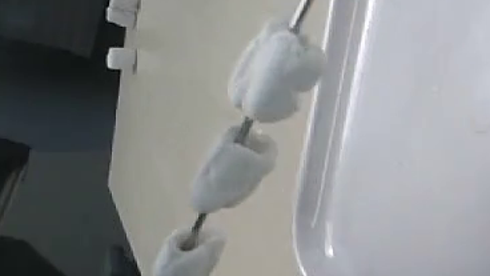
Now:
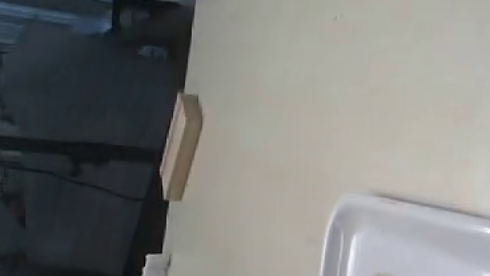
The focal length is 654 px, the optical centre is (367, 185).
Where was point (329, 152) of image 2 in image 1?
out of view
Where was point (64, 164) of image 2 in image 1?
out of view
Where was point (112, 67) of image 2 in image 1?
out of view
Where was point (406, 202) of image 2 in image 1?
out of view
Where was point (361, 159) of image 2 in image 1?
out of view
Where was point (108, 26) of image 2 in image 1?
out of view
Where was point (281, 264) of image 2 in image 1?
out of view
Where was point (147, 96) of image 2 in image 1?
out of view
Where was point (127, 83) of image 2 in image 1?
out of view
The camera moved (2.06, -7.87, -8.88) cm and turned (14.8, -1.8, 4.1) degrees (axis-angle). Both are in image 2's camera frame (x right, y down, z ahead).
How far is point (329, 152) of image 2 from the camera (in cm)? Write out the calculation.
In image 1: out of view, so can't triangulate
Depth by eye ≈ 40.2 cm
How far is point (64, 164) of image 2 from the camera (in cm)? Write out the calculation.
In image 1: out of view, so can't triangulate
Depth by eye ≈ 147.1 cm
